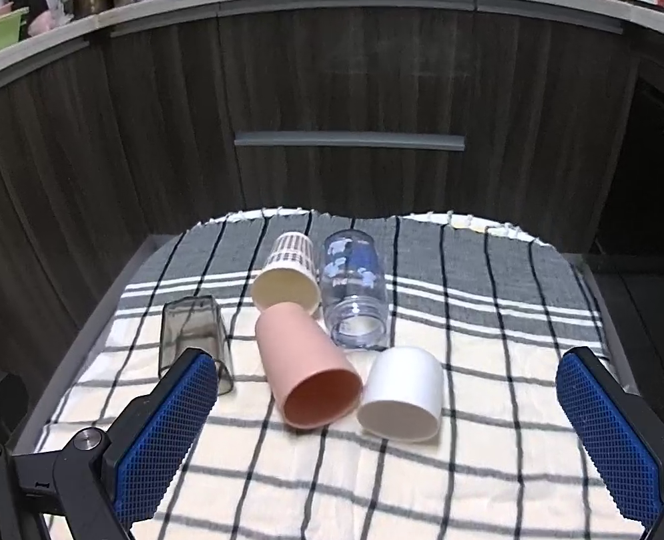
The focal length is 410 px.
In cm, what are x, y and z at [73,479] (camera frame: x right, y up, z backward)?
(-5.2, -4.2, -6.2)

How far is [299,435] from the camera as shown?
1.111 ft

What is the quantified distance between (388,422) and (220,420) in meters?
0.154

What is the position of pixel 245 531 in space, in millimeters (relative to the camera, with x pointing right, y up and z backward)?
(-74, -205, -271)

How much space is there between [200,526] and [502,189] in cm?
96.2

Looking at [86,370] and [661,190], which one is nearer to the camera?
[86,370]

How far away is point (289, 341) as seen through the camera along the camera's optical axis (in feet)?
1.119

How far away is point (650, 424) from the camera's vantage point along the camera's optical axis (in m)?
0.064

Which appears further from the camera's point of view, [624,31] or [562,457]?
[624,31]

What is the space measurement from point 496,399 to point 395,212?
767 mm

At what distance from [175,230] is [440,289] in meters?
1.017

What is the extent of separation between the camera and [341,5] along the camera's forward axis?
74.3 cm

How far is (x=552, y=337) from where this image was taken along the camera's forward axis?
0.387 m

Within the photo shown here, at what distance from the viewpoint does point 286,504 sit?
0.289 m

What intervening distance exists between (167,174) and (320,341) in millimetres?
962

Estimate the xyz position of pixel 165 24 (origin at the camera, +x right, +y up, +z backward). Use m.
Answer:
(-0.431, 0.581, -0.819)

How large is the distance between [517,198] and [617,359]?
1.598 ft

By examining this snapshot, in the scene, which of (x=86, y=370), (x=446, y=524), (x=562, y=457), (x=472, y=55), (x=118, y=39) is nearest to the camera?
(x=446, y=524)

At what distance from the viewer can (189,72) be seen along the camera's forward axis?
0.898m

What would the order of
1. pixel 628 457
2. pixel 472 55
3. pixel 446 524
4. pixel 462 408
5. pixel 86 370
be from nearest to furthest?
1. pixel 628 457
2. pixel 446 524
3. pixel 462 408
4. pixel 86 370
5. pixel 472 55

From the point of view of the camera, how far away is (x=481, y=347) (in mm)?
393

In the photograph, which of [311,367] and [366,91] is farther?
[366,91]

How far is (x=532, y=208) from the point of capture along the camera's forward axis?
0.969 meters
